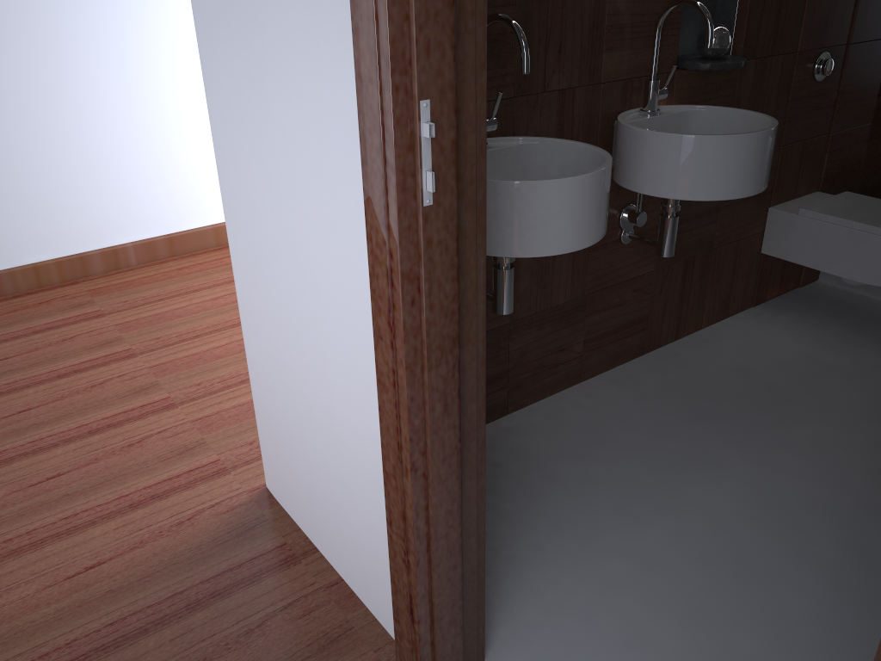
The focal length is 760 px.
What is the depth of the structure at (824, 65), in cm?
268.1
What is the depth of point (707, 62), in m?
2.32
